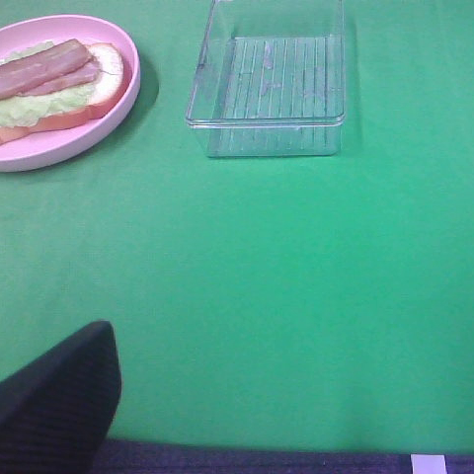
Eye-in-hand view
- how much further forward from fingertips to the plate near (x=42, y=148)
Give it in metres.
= 0.353
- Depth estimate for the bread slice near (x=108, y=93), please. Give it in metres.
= 0.466
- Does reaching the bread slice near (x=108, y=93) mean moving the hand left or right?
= left
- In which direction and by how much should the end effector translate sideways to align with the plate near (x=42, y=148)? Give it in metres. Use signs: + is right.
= -0.226
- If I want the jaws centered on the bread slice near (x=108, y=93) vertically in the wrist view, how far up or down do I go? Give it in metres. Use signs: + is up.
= +0.016
